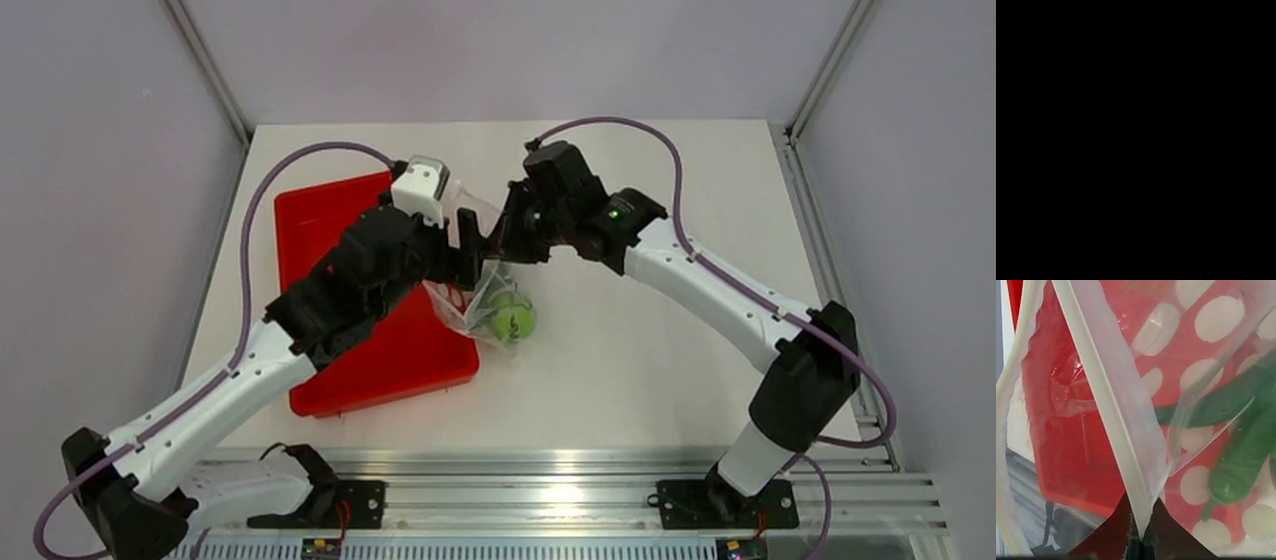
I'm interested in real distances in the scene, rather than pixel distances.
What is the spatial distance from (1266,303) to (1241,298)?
0.020 m

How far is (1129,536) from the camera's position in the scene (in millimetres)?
89

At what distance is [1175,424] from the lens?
30.3 centimetres

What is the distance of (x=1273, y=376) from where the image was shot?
0.951 ft

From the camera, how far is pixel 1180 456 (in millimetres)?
300

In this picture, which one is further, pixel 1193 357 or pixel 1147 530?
pixel 1193 357

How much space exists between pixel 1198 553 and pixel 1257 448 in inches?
9.28

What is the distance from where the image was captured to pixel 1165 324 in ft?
1.002

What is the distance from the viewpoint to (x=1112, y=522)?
0.328 feet

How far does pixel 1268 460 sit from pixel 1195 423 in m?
0.070

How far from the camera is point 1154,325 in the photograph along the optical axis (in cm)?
30.6

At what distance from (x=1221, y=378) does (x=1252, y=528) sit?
141 millimetres

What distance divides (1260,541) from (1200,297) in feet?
0.724

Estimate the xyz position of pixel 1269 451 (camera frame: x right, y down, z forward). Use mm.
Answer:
(111, 26, 298)

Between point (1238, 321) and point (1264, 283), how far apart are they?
0.110ft

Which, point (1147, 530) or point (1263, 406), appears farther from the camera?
point (1263, 406)

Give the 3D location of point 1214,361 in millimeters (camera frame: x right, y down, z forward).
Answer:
(65, -47, 300)

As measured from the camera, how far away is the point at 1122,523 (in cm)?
9.9

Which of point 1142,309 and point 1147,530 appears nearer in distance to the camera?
point 1147,530

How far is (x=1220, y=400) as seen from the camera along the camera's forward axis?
0.299 metres

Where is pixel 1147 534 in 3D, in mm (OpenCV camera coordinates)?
(3, 29, 91)
